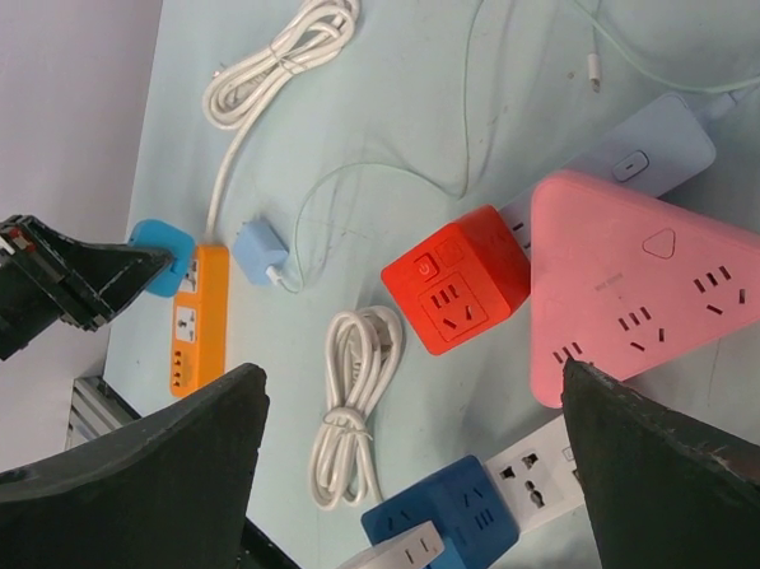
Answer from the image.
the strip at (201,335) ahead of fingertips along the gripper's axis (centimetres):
24.1
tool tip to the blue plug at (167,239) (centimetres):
43.1
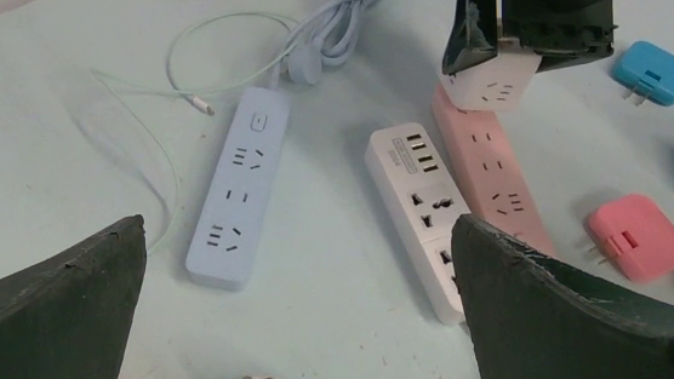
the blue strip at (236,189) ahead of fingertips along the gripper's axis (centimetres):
15.9
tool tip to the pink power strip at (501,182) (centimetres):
30.8
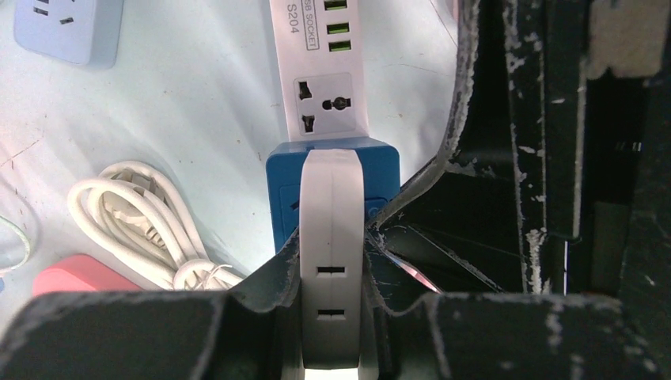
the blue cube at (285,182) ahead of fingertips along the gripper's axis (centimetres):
1.5
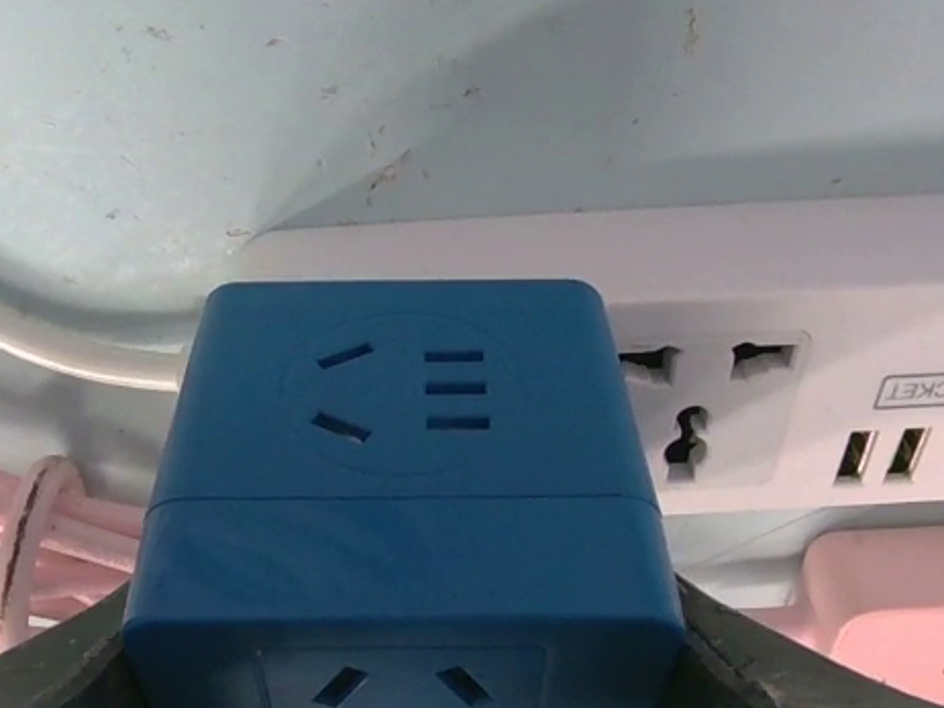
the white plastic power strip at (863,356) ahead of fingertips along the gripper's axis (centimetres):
1.7
